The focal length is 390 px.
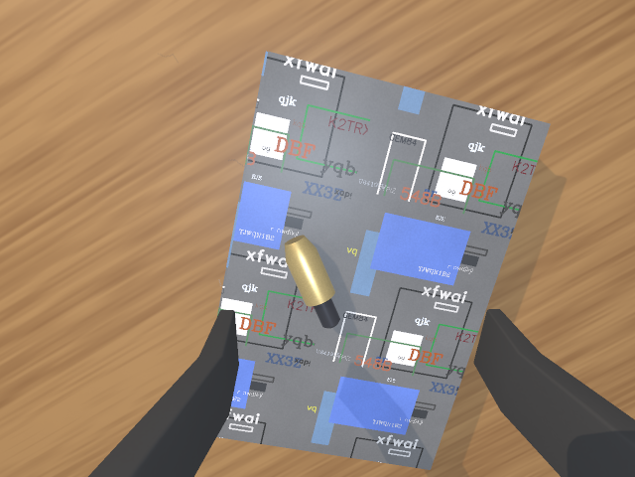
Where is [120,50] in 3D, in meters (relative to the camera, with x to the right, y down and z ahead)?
(-0.088, -0.084, 0.175)

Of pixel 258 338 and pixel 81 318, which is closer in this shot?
pixel 258 338

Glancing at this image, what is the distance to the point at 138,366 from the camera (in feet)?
0.695

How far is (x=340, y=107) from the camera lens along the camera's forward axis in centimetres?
15.9

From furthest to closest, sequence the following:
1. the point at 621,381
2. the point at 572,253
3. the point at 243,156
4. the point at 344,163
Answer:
the point at 621,381 > the point at 572,253 > the point at 243,156 > the point at 344,163

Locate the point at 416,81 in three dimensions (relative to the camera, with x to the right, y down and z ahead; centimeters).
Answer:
(4.7, -7.4, 18.5)

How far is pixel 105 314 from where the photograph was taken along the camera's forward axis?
0.204m

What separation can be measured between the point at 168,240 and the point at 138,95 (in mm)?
69

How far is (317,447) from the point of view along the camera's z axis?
0.197 metres

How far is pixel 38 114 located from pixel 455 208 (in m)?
0.194

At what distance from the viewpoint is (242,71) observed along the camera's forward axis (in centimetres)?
18.0

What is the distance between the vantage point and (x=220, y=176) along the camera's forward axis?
190mm

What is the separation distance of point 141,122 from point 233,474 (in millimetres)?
202

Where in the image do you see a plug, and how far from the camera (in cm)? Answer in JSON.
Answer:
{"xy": [312, 279], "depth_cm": 16.1}

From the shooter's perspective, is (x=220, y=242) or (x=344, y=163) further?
(x=220, y=242)

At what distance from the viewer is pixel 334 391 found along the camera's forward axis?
0.623 ft

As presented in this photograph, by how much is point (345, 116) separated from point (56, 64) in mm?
132

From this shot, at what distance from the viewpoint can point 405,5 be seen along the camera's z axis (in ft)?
0.580

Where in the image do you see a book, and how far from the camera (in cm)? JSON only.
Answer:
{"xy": [386, 251], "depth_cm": 17.5}
